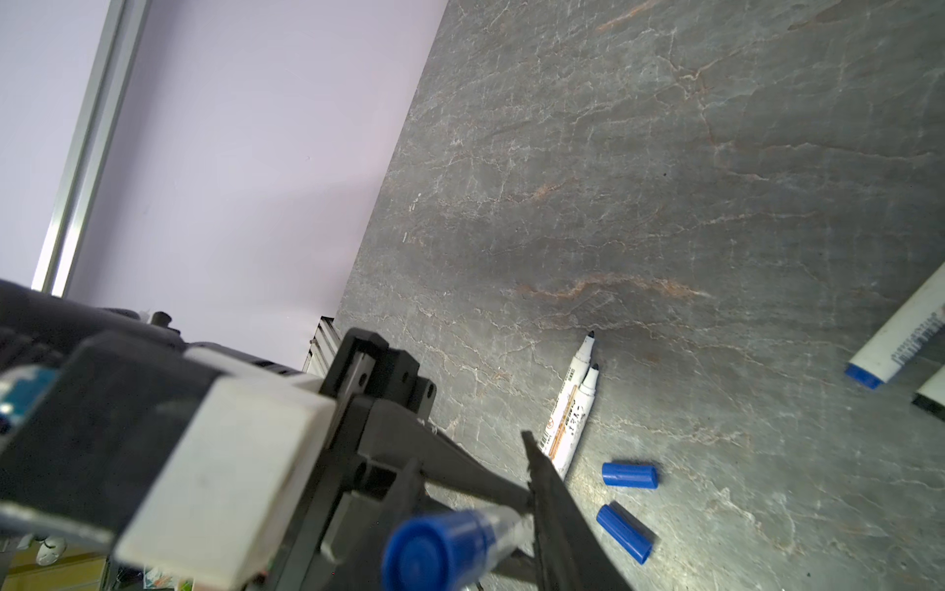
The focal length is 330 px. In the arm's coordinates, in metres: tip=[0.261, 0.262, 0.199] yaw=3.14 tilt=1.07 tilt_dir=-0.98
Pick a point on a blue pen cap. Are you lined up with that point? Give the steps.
Blue pen cap: pixel (439, 547)
Where the gripper would land if lowered straight down: (474, 474)
Gap right in the image ≈ 0.013 m, after correcting for the viewing angle (in raw pixels, the point is left of the landing spot)
Gap up in the image ≈ -0.009 m
Image right, in the arm's axes = (cos(yaw), sin(yaw)) = (cos(3.14), sin(3.14)) = (-1.000, 0.002)
Image up, in the arm's axes = (-sin(yaw), cos(yaw)) = (-0.002, -1.000)
Move = gap right × image right + gap up × image up = 0.013 × (-1.000, 0.002) + (-0.009) × (-0.002, -1.000) = (-0.013, 0.009) m
Goal = tip + move = (0.261, 0.262) + (-0.013, 0.009) = (0.248, 0.271) m
Distance to move = √((-0.013)² + 0.009²) = 0.016 m
Lined up (within 0.02 m)? 0.016 < 0.02, so yes
